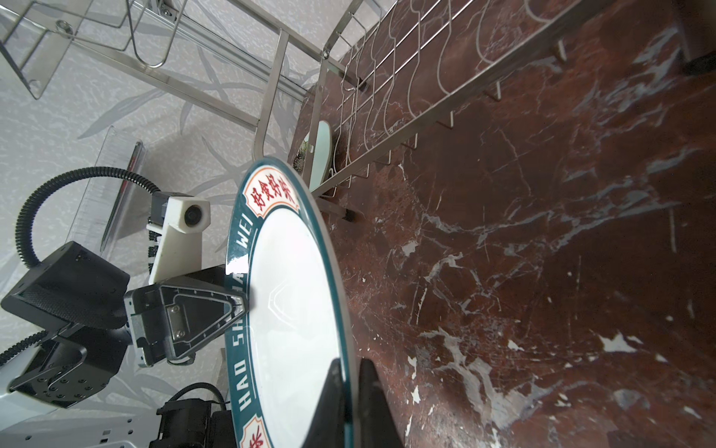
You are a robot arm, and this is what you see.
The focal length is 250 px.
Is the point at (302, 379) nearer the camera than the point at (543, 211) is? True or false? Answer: true
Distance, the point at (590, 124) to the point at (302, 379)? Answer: approx. 23.3 centimetres
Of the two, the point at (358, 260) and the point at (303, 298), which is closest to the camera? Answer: the point at (303, 298)
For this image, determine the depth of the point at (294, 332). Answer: approx. 16.0 centimetres
